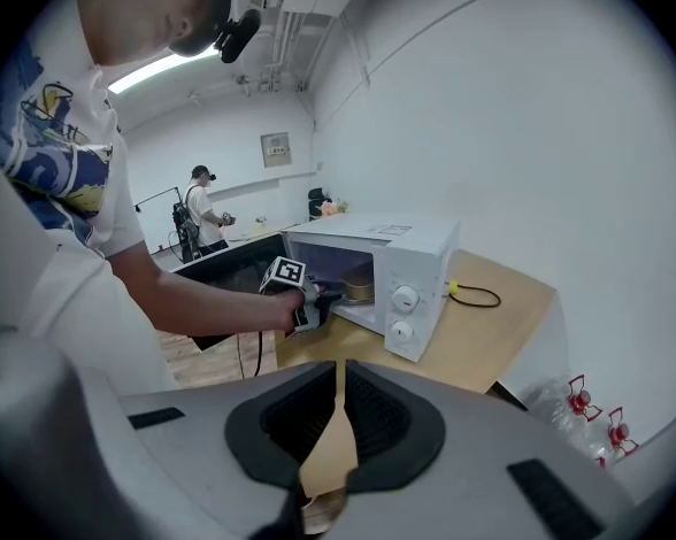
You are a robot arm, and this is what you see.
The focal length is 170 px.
The surface at [258, 132] is it farther from camera than the surface at [348, 175]?
1. No 2. Yes
Answer: 2
Work out how far the surface at [444, 375] is from the camera's viewpoint.
1. 0.15 m 2. 0.28 m
Answer: 2
What's the distance from my viewpoint to the surface at [402, 187]?
1. 1.21 m 2. 2.47 m 3. 0.59 m
Answer: 1
Need depth of the surface at [433, 202] from the camera.
1. 0.99 m 2. 2.21 m 3. 0.66 m 4. 1.48 m
Answer: 1
How far from the camera would you say the surface at [312, 216] is?
1. 2.92 m 2. 1.92 m
Answer: 1
